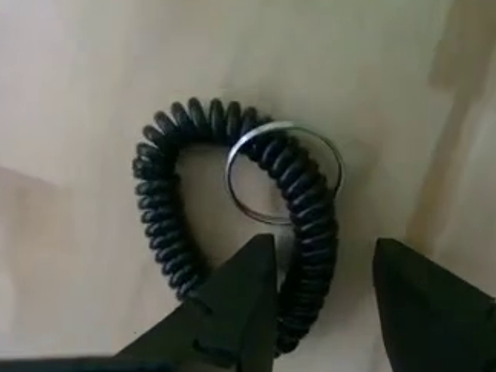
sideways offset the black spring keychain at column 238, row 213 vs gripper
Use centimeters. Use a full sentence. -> Measured left/right from the fingertips, the black spring keychain at column 238, row 213 sits 2.1 centimeters left.
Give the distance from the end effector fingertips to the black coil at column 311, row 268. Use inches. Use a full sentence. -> Distance from the claw tips to the black coil at column 311, row 268 is estimated at 0.4 inches.
